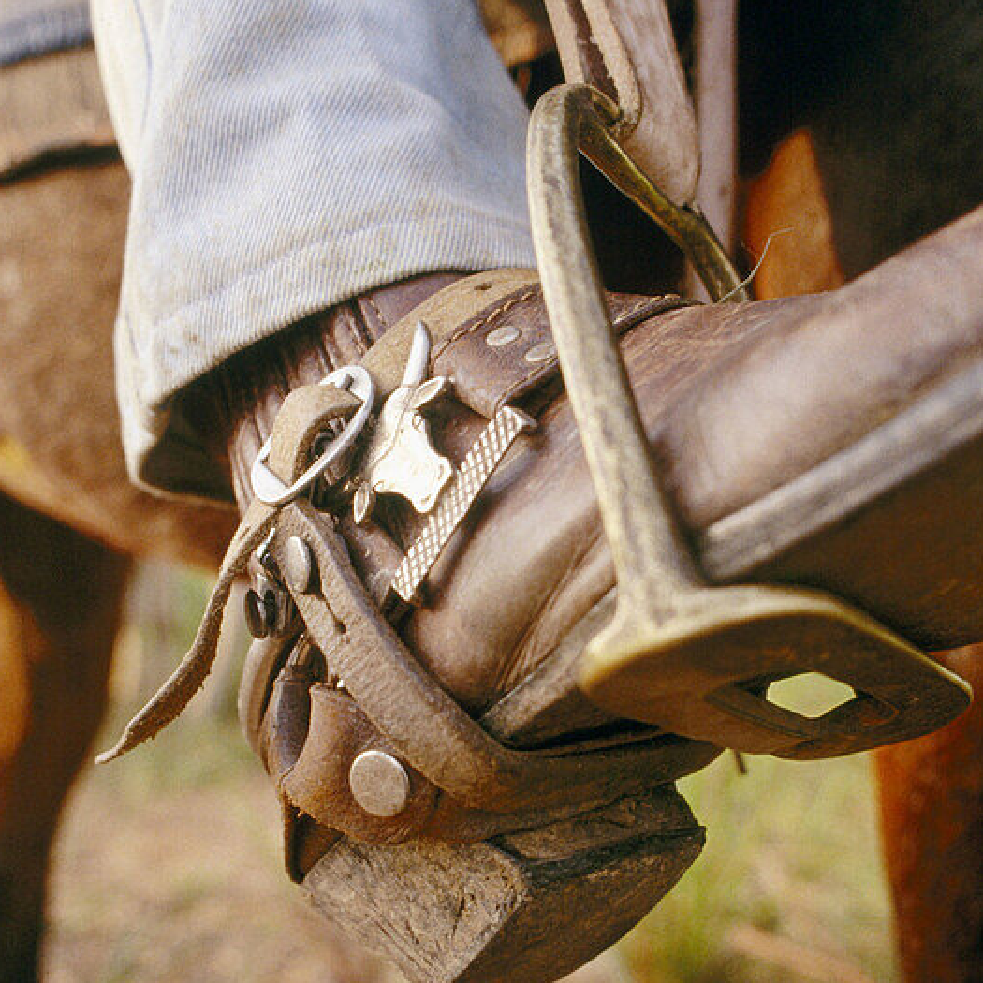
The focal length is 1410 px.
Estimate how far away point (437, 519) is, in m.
0.305
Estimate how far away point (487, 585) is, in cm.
29.8
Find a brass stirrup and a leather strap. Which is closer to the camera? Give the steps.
Brass stirrup: at (650, 557), depth ≈ 25.9 cm
Leather strap: at (358, 645), depth ≈ 30.7 cm
Comparison: 25.9 < 30.7
Closer: brass stirrup
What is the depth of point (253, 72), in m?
0.360
